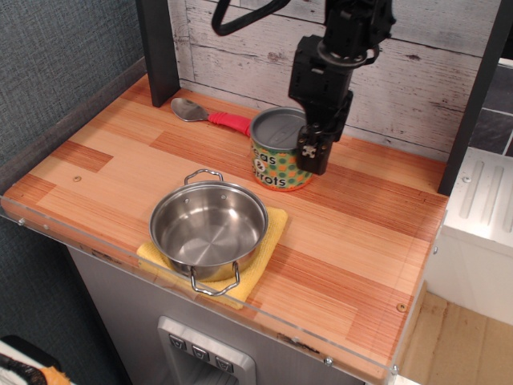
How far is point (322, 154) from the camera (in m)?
0.41
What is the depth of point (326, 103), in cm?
41.0
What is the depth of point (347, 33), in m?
0.36
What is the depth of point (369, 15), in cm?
35.9
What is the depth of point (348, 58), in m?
0.38
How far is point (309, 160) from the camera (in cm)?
43.5
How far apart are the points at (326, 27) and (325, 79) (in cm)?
4.0
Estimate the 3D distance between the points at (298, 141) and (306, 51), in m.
0.07
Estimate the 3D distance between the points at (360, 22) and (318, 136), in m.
0.10
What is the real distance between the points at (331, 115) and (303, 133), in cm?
2.7
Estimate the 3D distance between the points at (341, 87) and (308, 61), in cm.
3.4
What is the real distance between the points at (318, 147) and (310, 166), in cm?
3.3
